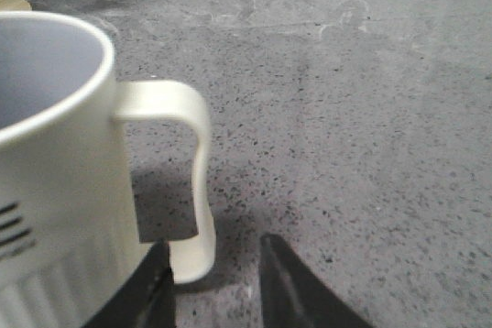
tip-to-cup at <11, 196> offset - Left 1.8 inches; up 1.1 inches; back 0.4 inches
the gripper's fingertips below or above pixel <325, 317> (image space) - Above
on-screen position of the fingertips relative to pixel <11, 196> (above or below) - Below
